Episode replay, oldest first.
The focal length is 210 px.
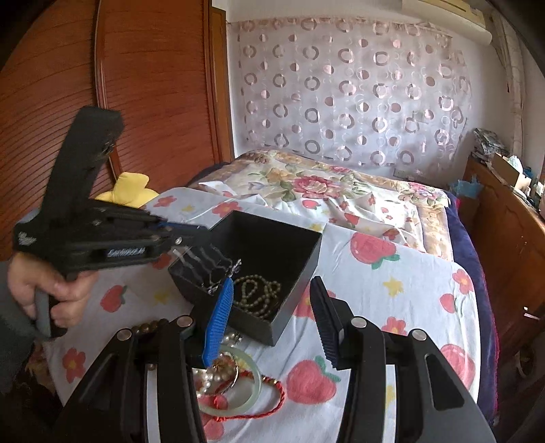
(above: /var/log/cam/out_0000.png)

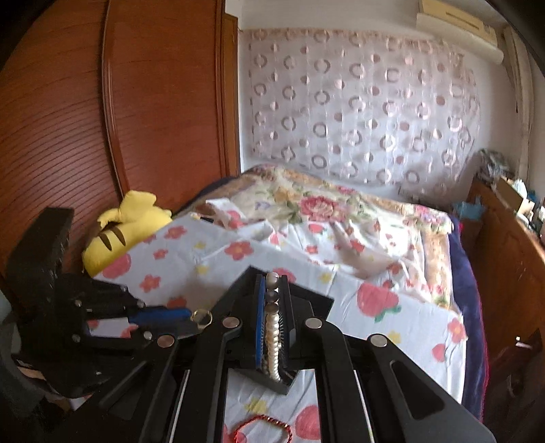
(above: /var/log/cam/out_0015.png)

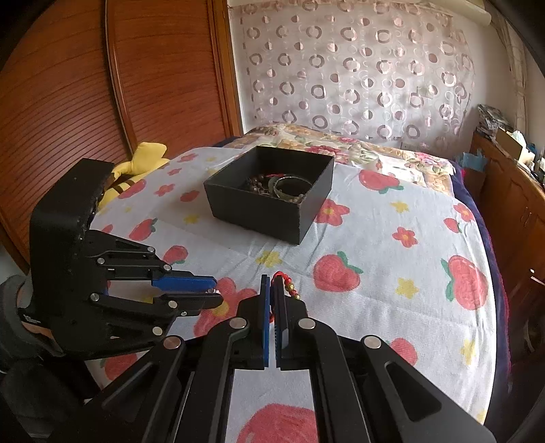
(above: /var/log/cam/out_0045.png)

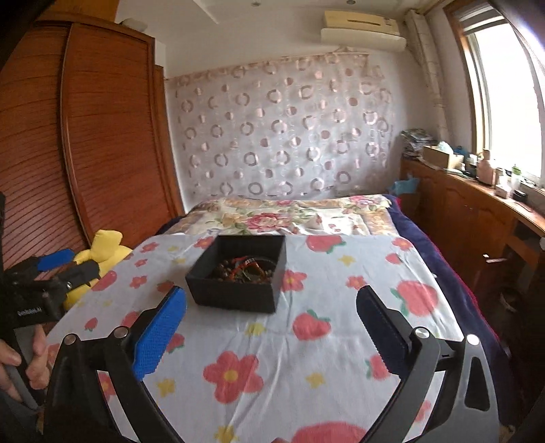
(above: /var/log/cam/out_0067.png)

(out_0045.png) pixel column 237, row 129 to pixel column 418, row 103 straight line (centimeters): 192.7
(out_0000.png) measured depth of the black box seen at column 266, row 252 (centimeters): 28.0
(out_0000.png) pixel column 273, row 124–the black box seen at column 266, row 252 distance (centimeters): 200.3
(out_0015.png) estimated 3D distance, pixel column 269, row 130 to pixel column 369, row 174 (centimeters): 108.4
